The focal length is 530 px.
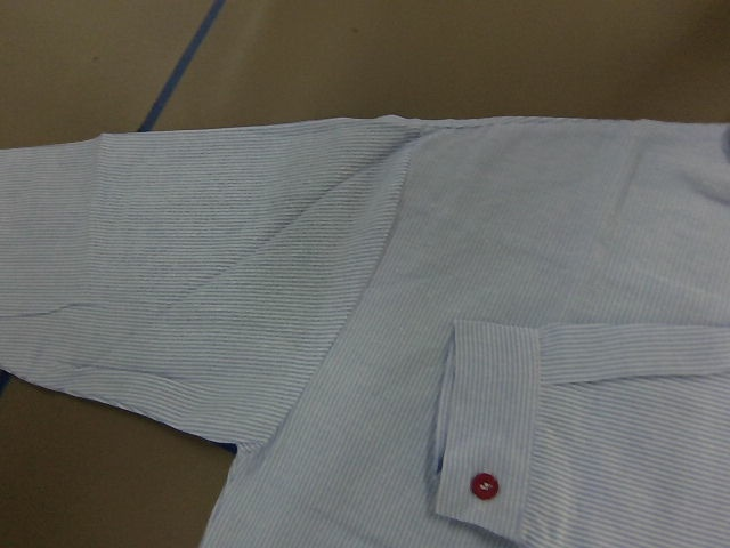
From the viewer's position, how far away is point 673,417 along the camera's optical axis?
259 mm

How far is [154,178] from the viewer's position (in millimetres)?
370

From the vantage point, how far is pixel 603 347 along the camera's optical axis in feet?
0.91

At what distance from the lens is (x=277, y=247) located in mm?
333

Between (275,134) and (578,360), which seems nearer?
(578,360)

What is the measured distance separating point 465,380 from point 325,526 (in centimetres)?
10.6

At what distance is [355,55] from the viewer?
1.212ft

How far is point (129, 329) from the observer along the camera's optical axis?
1.108ft

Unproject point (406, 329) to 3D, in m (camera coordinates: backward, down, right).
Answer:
(-0.300, 0.032, 0.023)

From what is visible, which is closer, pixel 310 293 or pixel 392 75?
pixel 310 293

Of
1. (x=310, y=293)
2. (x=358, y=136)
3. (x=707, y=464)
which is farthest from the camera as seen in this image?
(x=358, y=136)

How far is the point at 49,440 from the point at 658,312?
0.36m

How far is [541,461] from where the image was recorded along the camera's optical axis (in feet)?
0.87

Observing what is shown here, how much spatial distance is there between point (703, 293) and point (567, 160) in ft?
0.34

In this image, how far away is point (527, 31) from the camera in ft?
1.14

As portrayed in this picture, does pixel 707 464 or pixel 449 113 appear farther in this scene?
pixel 449 113

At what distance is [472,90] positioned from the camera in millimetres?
341

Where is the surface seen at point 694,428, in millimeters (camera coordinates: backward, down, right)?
(-256, 76, 159)

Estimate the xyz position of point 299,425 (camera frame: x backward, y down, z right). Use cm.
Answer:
(-29.5, 8.5, -3.7)

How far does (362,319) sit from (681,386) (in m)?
0.17

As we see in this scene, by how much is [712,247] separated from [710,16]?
15.2 centimetres

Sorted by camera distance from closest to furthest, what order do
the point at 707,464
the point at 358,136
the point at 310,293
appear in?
the point at 707,464, the point at 310,293, the point at 358,136

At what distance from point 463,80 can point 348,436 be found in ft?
0.77
